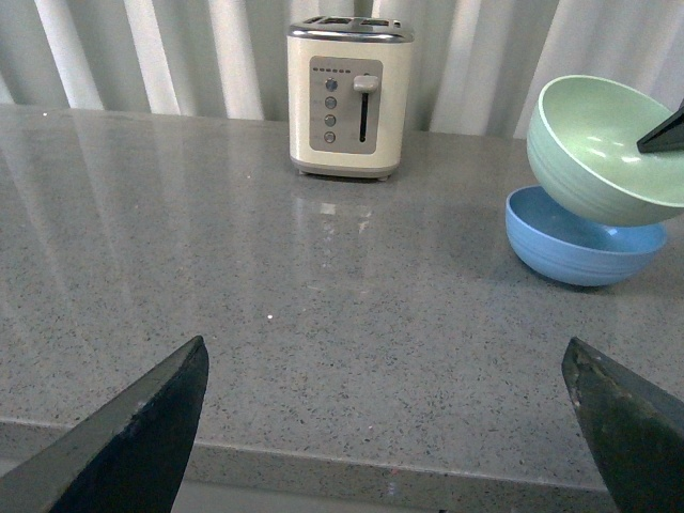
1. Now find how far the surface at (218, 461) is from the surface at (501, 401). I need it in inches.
7.1
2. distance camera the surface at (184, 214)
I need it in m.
0.481
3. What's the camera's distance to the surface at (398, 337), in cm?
32.2
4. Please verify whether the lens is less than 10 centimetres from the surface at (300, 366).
No
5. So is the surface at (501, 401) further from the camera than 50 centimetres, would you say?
No
